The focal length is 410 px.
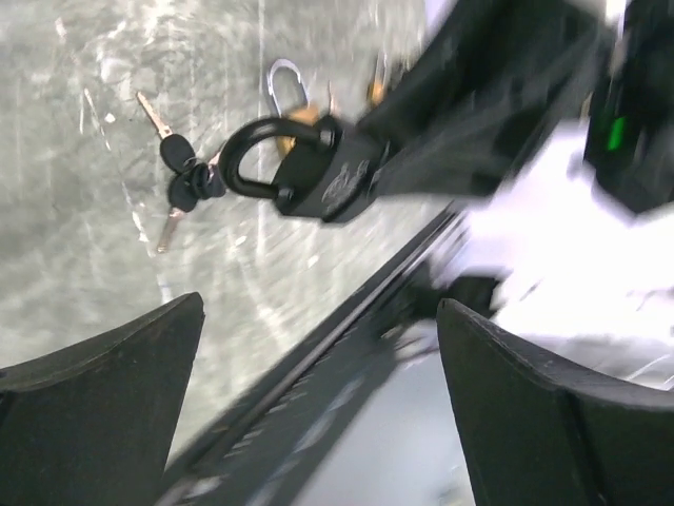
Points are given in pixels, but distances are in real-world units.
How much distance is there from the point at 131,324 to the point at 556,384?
0.101 metres

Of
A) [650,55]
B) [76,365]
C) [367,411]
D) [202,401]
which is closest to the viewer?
[76,365]

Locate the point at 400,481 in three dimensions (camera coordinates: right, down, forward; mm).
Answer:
(105, 365, 662)

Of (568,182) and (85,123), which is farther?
(568,182)

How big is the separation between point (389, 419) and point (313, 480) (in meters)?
0.181

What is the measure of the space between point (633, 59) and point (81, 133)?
0.333 m

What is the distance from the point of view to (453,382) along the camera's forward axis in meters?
0.128

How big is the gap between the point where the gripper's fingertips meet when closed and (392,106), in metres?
0.124

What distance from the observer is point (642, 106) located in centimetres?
24.4

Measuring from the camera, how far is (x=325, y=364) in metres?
0.486

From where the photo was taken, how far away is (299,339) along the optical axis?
1.471ft

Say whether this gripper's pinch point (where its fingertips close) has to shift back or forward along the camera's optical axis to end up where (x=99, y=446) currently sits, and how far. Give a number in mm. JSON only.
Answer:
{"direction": "back", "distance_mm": 64}

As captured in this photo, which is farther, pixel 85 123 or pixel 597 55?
pixel 85 123

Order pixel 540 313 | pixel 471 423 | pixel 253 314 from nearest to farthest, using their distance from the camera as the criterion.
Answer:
pixel 471 423
pixel 253 314
pixel 540 313

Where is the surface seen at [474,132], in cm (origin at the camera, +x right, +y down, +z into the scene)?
(6.7, -6.0, 20.0)

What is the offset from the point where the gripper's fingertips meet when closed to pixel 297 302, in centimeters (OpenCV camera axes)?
(-3.5, 3.2, 29.3)

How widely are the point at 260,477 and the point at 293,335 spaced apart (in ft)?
0.460

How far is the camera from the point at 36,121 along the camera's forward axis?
243 millimetres

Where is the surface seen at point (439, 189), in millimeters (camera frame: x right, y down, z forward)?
(57, -36, 224)

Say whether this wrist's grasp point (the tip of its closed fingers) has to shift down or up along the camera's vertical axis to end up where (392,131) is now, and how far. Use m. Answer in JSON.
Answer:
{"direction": "up", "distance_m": 0.086}

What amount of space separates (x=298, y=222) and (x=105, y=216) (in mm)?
199

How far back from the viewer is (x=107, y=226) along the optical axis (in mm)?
279

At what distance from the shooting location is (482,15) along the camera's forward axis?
204mm

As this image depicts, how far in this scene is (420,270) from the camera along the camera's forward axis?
688 millimetres

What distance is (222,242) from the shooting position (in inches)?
14.12

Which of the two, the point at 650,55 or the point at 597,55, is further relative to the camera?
the point at 650,55

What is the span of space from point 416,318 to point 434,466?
0.351 m
